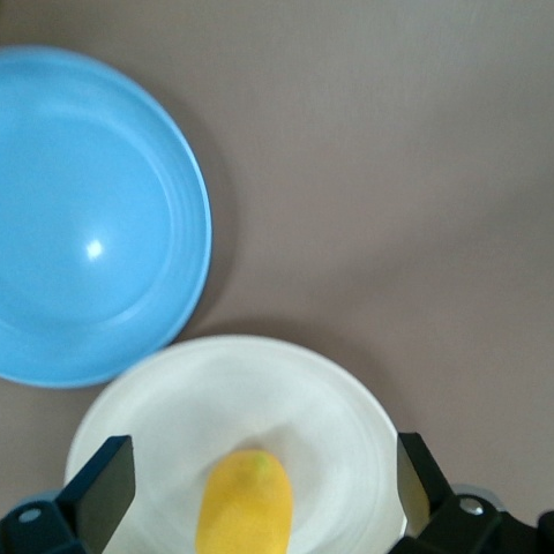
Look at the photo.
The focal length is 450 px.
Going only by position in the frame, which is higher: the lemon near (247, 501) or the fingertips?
The fingertips are higher in the frame.
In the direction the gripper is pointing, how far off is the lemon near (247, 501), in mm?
About 81 millimeters along the axis.
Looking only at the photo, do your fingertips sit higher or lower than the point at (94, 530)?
In the photo, the fingertips appear higher than the point at (94, 530).
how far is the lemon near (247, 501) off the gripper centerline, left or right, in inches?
Best guess: 0.6 inches to the left.
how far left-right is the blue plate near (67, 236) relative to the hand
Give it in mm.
About 129 millimeters to the left, I think.
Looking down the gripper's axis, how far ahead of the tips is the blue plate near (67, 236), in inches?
About 4.8 inches along the axis.
